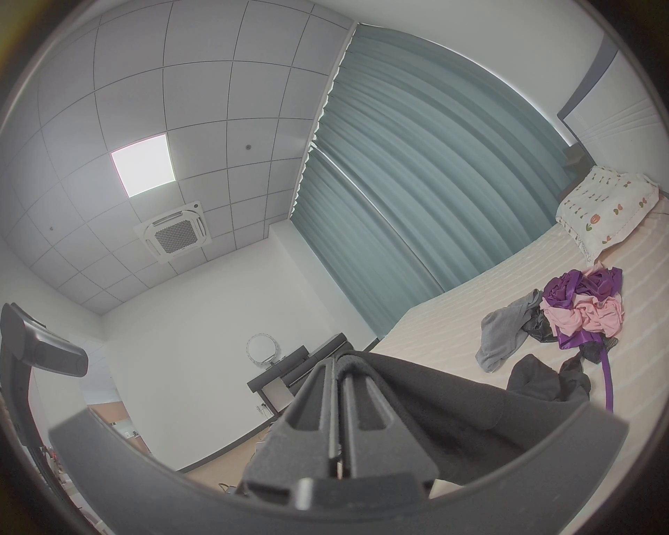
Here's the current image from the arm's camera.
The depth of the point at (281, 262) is 341.1 centimeters.
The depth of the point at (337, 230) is 265.9 centimeters.
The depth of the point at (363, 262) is 253.3 centimeters.
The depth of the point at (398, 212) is 180.0 centimeters.
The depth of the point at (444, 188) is 135.0 centimeters.
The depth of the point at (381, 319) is 273.3 centimeters.
